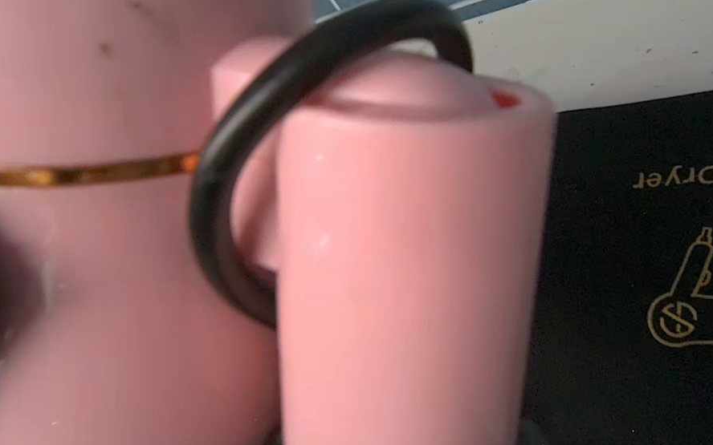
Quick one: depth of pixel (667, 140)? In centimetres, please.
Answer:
32.9cm
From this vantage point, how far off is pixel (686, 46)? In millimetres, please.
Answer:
365mm
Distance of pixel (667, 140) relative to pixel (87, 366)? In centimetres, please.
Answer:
35.1cm
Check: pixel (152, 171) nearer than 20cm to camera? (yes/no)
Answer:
yes
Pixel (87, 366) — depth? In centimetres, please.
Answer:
7.4cm
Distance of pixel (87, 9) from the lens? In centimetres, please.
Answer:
6.0cm
